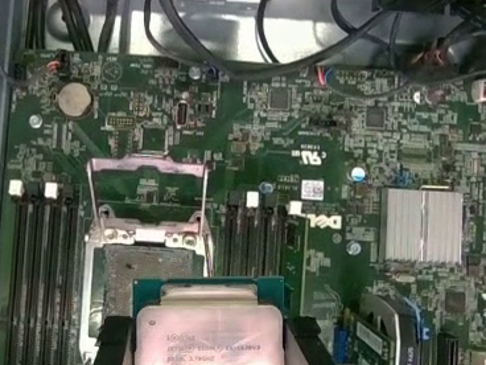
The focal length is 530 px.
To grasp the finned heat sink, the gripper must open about 4.6 centimetres.
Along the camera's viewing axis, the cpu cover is 31.3 centimetres out.
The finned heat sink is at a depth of 30.0 centimetres.
